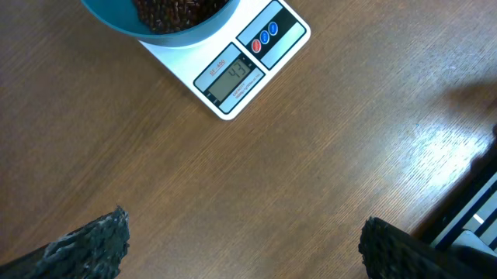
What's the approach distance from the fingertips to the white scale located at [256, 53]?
approx. 24.1 cm
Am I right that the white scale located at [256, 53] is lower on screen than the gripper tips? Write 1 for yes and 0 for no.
0
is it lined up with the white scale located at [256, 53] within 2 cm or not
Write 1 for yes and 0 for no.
0
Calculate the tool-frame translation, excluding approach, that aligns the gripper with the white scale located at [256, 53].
right 0.9 cm; up 3.3 cm
